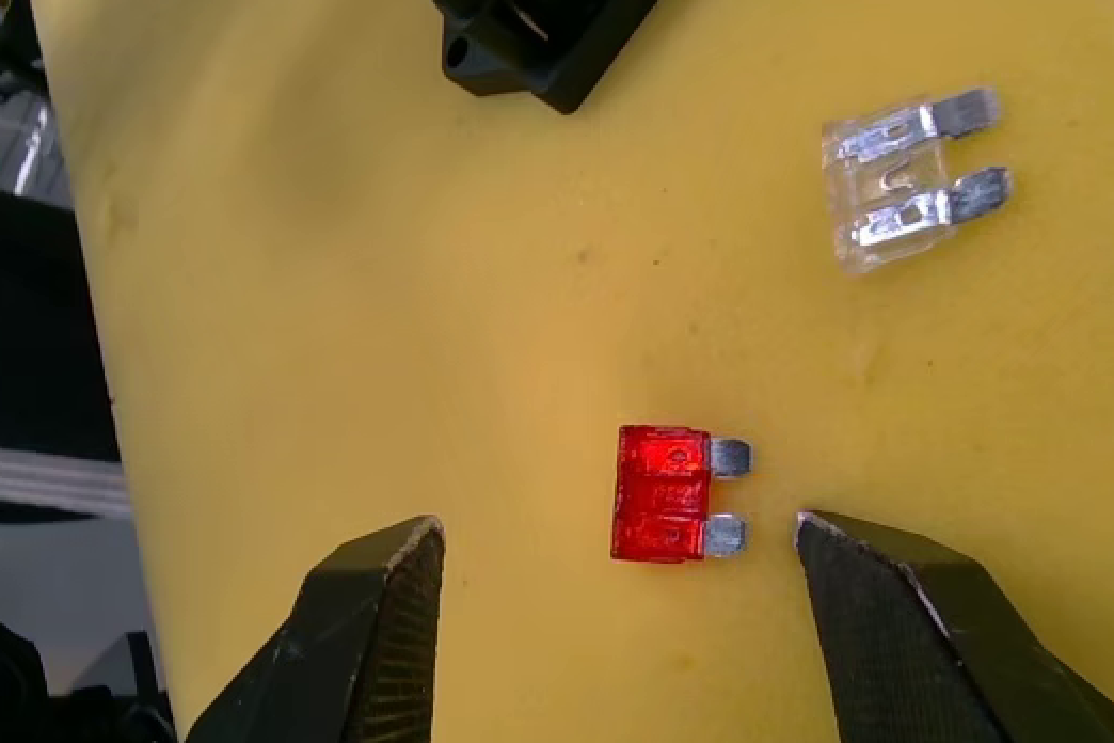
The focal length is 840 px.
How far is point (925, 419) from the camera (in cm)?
9.4
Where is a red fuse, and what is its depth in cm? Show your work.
Location: (669, 466)
Endpoints: (678, 561), (686, 429)
Size in the image = √((686 − 678)² + (561 − 429)²) = 132 px
Actual size ≈ 1.8 cm
Depth = focal length × actual size ÷ size in the image = 840 × 1.8 ÷ 132 = 11.5 cm
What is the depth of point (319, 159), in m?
0.19
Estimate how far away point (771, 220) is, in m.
0.11
